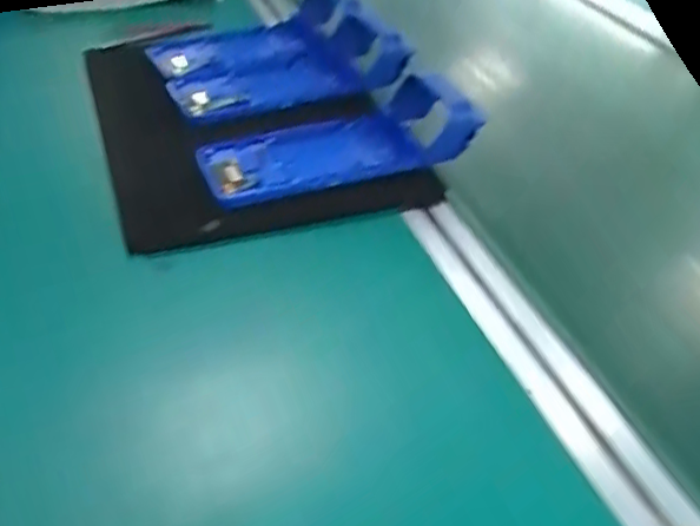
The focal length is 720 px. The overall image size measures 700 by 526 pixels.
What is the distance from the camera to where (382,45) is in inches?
27.68

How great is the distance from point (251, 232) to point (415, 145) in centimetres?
15.0

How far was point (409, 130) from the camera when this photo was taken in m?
0.609

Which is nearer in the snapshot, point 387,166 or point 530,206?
point 387,166

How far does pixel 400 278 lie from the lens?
625 mm

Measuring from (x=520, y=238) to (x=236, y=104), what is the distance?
0.435 meters

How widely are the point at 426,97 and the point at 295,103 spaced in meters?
0.118

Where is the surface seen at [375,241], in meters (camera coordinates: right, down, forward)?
(0.021, -0.018, 0.591)

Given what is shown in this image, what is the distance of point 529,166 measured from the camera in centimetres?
92.1

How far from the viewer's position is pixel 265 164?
575 mm

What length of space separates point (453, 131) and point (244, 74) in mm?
248

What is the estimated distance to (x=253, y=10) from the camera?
1.016m

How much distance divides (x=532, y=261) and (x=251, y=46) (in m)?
0.445

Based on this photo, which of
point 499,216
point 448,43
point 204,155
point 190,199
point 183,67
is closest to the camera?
point 204,155

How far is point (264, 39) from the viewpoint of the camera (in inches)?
29.61

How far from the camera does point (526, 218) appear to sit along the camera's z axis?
3.061 ft

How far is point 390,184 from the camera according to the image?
0.579 meters

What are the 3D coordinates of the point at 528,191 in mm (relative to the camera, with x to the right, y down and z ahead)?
(229, -92, 927)

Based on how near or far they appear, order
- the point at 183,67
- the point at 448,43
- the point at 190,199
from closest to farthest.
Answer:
the point at 183,67
the point at 448,43
the point at 190,199

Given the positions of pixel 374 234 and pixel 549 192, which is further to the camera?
pixel 549 192

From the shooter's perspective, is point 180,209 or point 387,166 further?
point 180,209

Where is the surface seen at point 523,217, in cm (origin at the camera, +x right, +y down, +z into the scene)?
(22.4, -5.9, 93.1)

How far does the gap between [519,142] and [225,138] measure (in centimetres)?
45.0
